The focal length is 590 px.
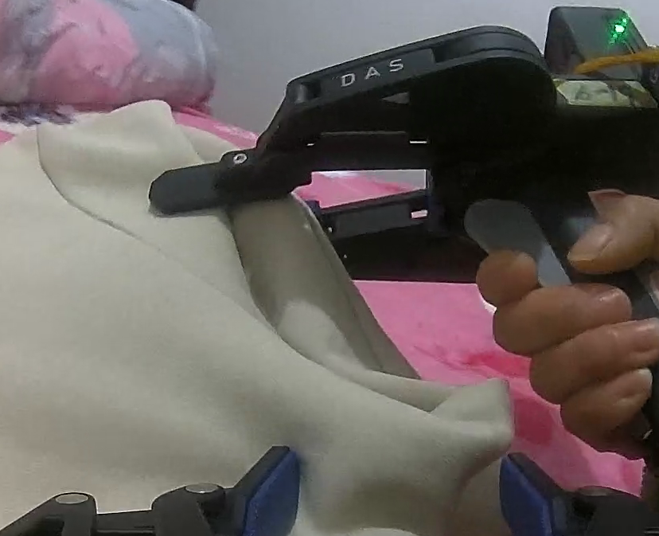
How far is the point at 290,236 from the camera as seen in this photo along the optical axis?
201mm

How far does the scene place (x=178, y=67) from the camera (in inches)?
40.73

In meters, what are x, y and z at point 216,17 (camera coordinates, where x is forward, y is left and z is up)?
(2.006, 0.431, 0.915)

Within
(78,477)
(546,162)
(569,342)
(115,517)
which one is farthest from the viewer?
(546,162)

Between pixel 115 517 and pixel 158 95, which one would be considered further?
pixel 158 95

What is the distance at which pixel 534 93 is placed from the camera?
0.549 feet

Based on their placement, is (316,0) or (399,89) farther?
(316,0)

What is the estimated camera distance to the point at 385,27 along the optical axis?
1.566 metres

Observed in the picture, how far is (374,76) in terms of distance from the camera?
6.76 inches

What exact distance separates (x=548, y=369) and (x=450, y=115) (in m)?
0.083

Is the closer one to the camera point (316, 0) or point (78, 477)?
point (78, 477)

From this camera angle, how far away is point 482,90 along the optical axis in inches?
6.61

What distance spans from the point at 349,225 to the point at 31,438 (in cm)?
14.4

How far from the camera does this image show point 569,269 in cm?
16.8

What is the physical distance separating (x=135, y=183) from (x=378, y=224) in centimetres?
9.3

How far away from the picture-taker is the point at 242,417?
0.142 m

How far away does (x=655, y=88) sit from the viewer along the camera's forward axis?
6.65 inches

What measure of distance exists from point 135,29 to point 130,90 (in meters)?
0.119

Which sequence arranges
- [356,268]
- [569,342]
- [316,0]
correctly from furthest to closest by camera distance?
[316,0] > [356,268] > [569,342]

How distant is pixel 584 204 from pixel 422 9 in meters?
1.486

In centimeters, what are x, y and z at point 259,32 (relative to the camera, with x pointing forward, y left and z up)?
(187.1, 24.7, 79.1)

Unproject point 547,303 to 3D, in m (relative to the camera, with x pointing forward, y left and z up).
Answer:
(0.164, -0.064, -0.010)

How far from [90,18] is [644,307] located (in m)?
0.990
